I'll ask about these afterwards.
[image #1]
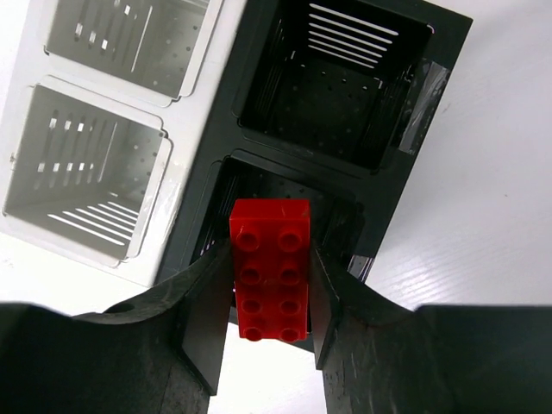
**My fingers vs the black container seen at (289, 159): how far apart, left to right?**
right: 0.008 m

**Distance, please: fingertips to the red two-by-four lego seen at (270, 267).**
approx. 0.010 m

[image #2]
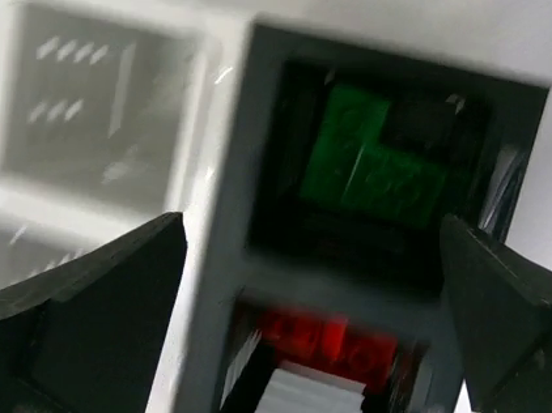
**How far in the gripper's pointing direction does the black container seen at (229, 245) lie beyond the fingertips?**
approx. 0.020 m

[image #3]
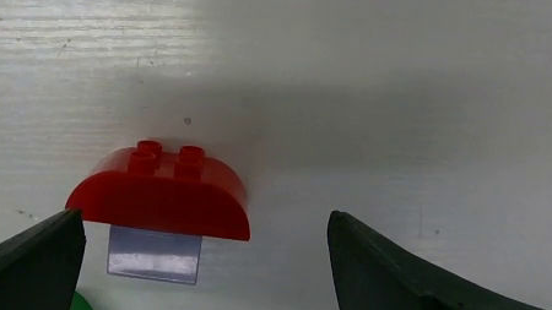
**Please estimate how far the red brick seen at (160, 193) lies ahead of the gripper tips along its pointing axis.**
approx. 0.013 m

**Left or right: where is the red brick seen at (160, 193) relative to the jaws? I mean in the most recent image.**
left

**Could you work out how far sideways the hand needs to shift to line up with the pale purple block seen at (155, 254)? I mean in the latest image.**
left: 0.017 m

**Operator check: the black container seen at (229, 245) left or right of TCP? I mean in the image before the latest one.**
left

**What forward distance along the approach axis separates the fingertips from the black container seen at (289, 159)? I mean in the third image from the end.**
approx. 0.047 m

